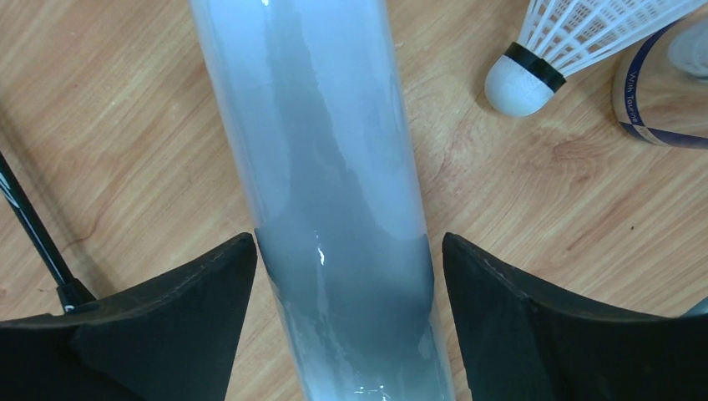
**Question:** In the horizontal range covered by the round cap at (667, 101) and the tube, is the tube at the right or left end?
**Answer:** left

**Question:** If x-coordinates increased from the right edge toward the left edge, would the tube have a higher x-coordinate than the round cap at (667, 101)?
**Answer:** yes

